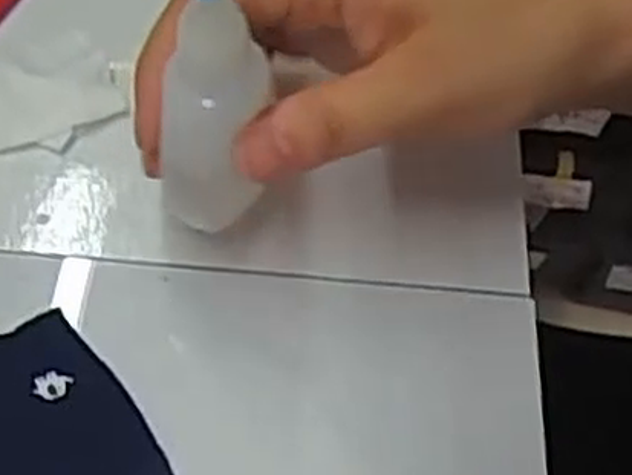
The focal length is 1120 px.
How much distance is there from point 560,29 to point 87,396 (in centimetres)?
14.9

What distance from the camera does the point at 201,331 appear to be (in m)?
0.30

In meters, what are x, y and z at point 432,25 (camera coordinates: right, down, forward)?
(0.027, -0.049, 0.265)

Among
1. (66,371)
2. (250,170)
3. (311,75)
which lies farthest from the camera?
(311,75)

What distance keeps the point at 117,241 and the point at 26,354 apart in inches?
1.68

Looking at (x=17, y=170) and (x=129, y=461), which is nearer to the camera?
(x=129, y=461)

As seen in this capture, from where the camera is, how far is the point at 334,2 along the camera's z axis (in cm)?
27.4

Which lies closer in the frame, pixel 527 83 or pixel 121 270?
pixel 527 83

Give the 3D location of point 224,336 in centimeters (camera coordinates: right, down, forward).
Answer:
(-2.5, 2.7, 30.4)

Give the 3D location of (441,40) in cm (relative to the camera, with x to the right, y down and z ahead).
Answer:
(2.9, -4.6, 26.4)

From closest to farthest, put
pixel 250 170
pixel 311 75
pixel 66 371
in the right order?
pixel 250 170, pixel 66 371, pixel 311 75

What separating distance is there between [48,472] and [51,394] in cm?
2.0

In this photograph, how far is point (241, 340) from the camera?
30.3 cm

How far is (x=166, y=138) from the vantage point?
26.9 centimetres

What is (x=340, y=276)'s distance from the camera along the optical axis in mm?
318

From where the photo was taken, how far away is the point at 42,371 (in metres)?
0.29

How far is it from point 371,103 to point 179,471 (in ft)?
0.34

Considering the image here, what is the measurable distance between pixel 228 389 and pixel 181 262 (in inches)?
1.57

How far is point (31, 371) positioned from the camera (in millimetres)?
291

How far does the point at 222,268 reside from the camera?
1.031 ft

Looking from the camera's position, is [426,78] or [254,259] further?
[254,259]

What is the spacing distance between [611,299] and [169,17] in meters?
1.03

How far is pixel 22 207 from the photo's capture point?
31.5 centimetres
